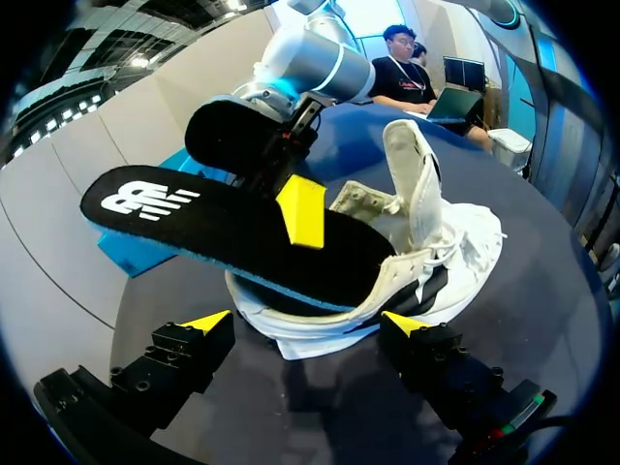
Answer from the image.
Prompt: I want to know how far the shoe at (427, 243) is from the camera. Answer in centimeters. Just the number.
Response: 12.0

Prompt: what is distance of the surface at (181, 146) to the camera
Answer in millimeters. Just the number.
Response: 2021

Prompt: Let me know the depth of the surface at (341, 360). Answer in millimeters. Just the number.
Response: 173

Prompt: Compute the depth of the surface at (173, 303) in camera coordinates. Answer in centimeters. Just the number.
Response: 28.6

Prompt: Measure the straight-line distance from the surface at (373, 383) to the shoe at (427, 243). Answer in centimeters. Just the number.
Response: 13.6

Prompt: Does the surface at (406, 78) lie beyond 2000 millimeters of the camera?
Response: no

